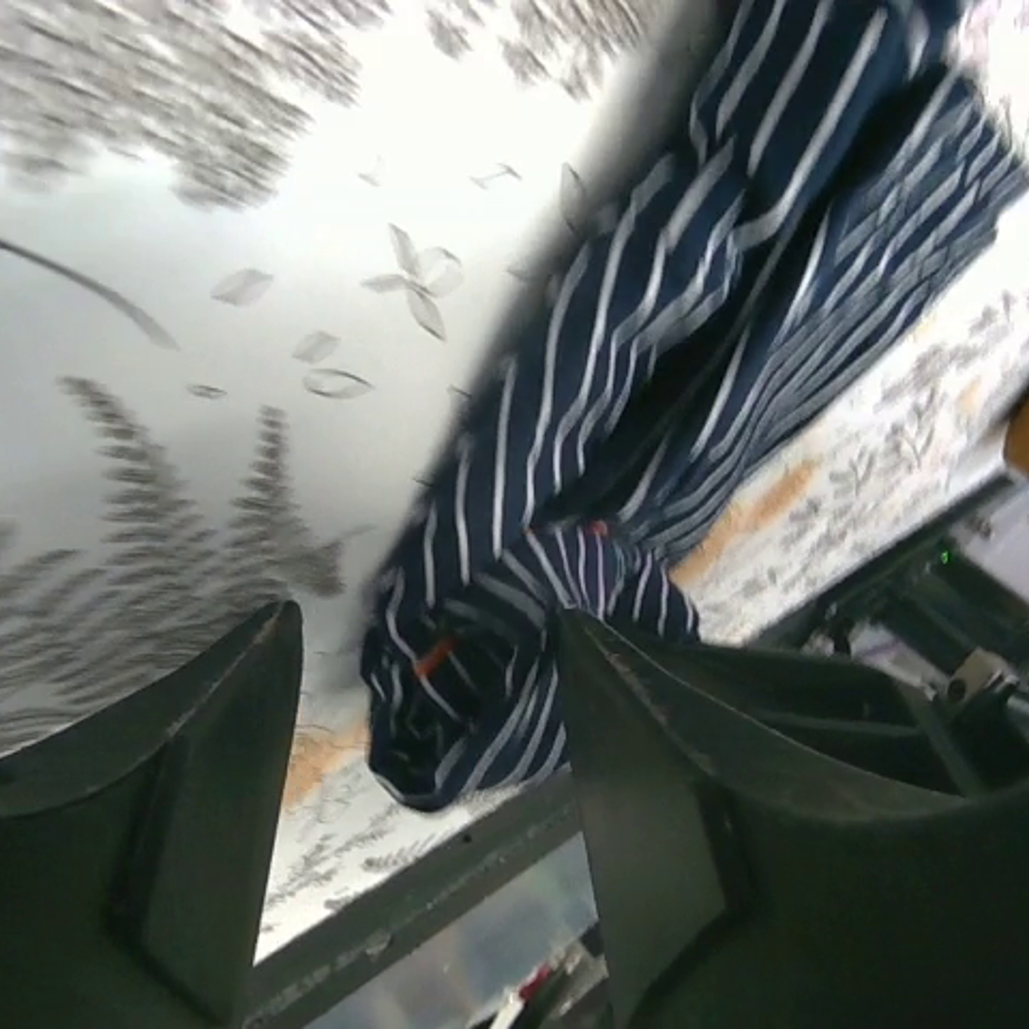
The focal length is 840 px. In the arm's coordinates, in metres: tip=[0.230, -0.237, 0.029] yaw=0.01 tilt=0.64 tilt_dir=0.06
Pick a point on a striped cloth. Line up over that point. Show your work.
Striped cloth: at (843, 172)
Going straight down, the gripper lands at: (401, 596)
Gap right in the image ≈ 0.069 m
Gap up in the image ≈ 0.066 m
Image right, in the arm's axes = (cos(yaw), sin(yaw)) = (cos(0.01), sin(0.01)) = (1.000, 0.010)
Image up, in the arm's axes = (-sin(yaw), cos(yaw)) = (-0.010, 1.000)
Move = gap right × image right + gap up × image up = 0.069 × (1.000, 0.010) + 0.066 × (-0.010, 1.000) = (0.068, 0.067) m
Target = tip + move = (0.230, -0.237) + (0.068, 0.067) = (0.298, -0.170) m
Length of the move = √(0.068² + 0.067²) = 0.095 m
Lined up before the move (within 0.02 m)? 0.095 ≥ 0.02, so no
